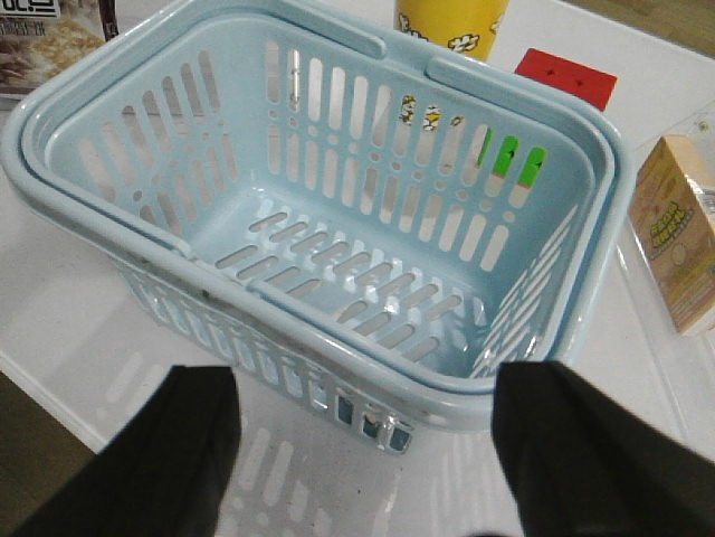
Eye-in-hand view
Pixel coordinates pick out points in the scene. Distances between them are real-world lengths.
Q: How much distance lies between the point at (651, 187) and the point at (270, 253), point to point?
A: About 34.3 centimetres.
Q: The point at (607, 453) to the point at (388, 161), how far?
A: About 35.9 centimetres.
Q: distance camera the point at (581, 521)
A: About 7.2 centimetres.
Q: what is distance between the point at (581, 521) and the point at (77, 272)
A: About 46.7 centimetres.
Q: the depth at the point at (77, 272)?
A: About 46.0 centimetres.
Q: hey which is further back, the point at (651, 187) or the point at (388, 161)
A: The point at (651, 187).
